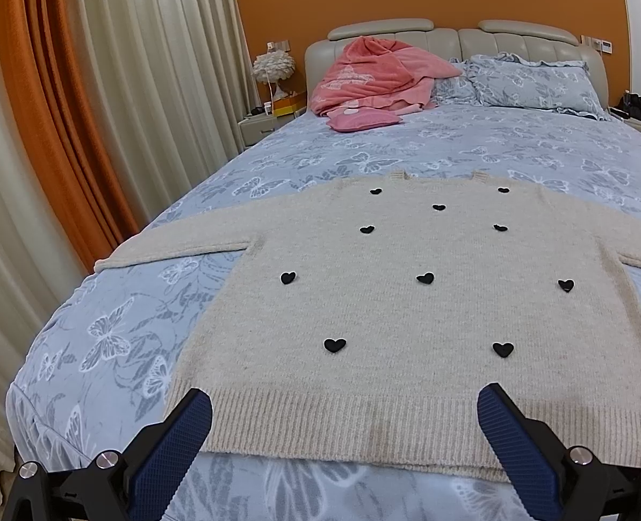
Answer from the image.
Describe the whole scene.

A beige knit sweater with small black hearts is spread out on a bed with light blue-grey patterned bedding. A pink blanket and a patterned pillow lie near the padded headboard, with an orange wall behind and curtains on the left. Two dark gripper fingers with blue pads reach in from the bottom of the view.

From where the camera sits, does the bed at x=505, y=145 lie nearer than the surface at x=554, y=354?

No.

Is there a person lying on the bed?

No, nobody is lying on the bed.

